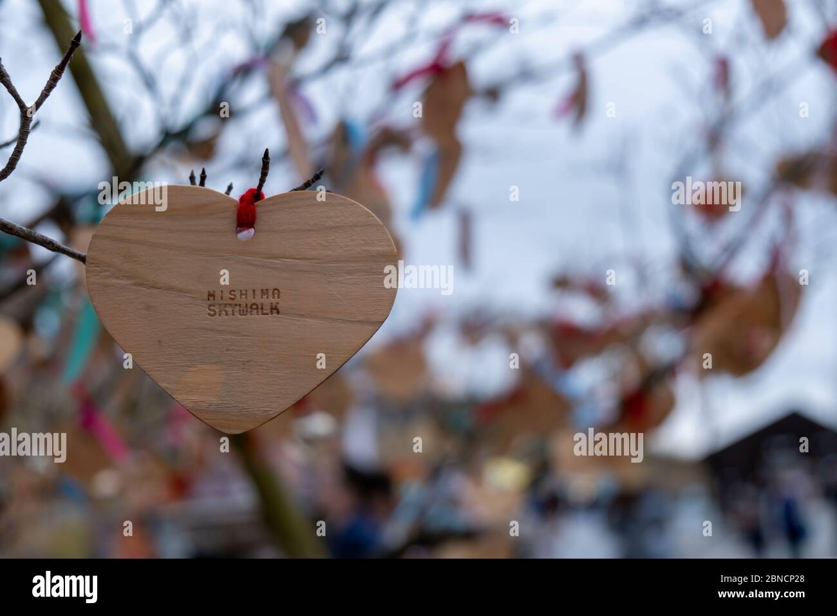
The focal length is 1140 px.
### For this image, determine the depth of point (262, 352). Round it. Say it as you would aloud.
thirty-four centimetres

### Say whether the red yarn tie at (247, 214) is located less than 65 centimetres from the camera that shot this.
yes

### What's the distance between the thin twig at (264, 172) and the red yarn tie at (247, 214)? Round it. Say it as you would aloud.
two centimetres

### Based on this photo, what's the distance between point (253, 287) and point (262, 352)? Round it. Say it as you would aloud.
two centimetres

